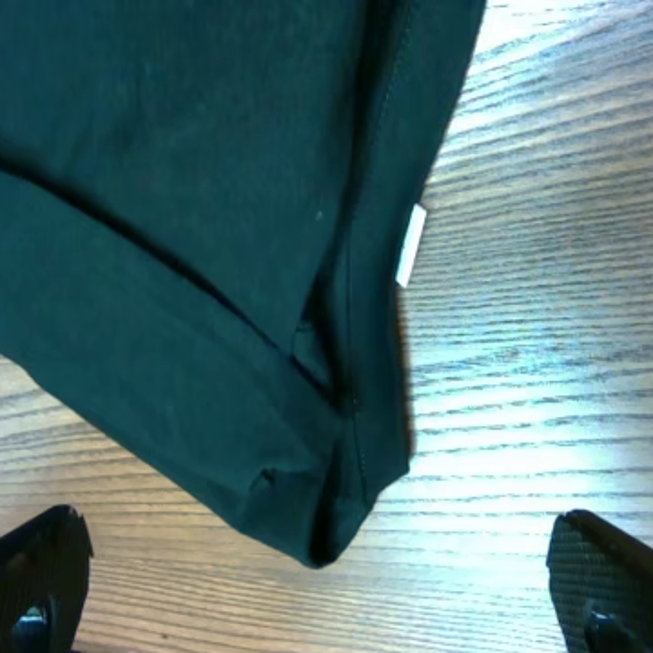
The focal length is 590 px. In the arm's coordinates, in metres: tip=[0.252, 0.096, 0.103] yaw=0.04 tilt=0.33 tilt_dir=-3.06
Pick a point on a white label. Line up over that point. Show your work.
White label: pixel (418, 209)
Where the gripper would land: (434, 289)
Gap right in the image ≈ -0.007 m
Gap up in the image ≈ 0.026 m
Image right, in the arm's axes = (cos(yaw), sin(yaw)) = (cos(0.04), sin(0.04)) = (0.999, 0.040)
Image up, in the arm's axes = (-sin(yaw), cos(yaw)) = (-0.040, 0.999)
Move = gap right * image right + gap up * image up = -0.007 * (0.999, 0.040) + 0.026 * (-0.040, 0.999) = (-0.008, 0.026) m
Target = tip + move = (0.252, 0.096) + (-0.008, 0.026) = (0.244, 0.122) m
Distance to move = sqrt((-0.008)^2 + 0.026^2) = 0.027 m
Lined up already (within 0.02 m)? 0.027 >= 0.02, so no
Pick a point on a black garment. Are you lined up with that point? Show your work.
Black garment: pixel (98, 182)
Where the gripper would land: (434, 289)
Gap right in the image ≈ -0.123 m
Gap up in the image ≈ 0.028 m
Image right, in the arm's axes = (cos(yaw), sin(yaw)) = (cos(0.04), sin(0.04)) = (0.999, 0.040)
Image up, in the arm's axes = (-sin(yaw), cos(yaw)) = (-0.040, 0.999)
Move = gap right * image right + gap up * image up = -0.123 * (0.999, 0.040) + 0.028 * (-0.040, 0.999) = (-0.124, 0.023) m
Target = tip + move = (0.252, 0.096) + (-0.124, 0.023) = (0.128, 0.119) m
Distance to move = sqrt((-0.124)^2 + 0.023^2) = 0.126 m
Lined up (within 0.02 m)? 0.126 >= 0.02, so no
